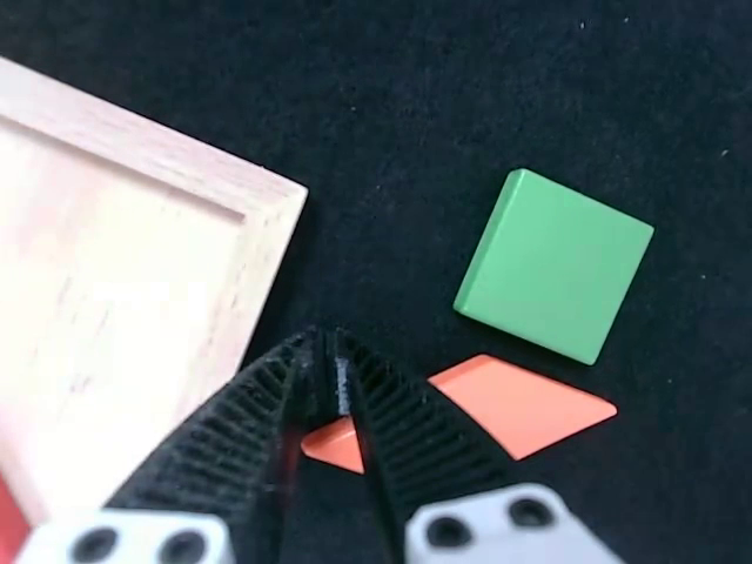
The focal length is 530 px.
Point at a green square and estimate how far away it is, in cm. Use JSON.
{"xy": [557, 257], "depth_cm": 12.3}
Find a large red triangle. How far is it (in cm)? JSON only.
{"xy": [525, 410], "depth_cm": 12.7}
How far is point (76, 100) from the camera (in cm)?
11.5
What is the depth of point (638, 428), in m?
0.140
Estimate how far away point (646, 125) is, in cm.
13.1
